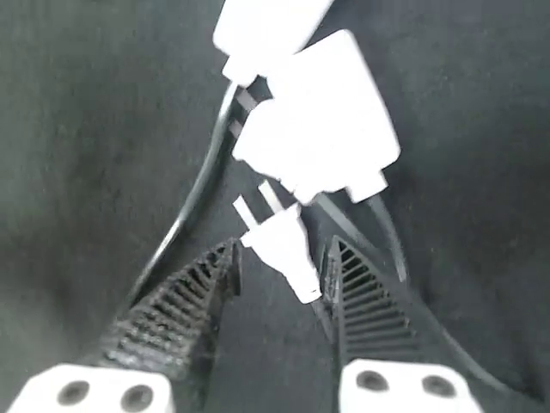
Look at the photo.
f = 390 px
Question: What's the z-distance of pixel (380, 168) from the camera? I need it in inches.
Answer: 5.4

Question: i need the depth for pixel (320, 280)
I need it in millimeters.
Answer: 161

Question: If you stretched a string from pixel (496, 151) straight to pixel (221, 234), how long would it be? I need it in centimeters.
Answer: 11.2

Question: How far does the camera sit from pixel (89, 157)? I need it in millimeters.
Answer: 184

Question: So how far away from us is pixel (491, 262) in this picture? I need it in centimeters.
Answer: 14.6

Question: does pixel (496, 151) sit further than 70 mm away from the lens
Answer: yes

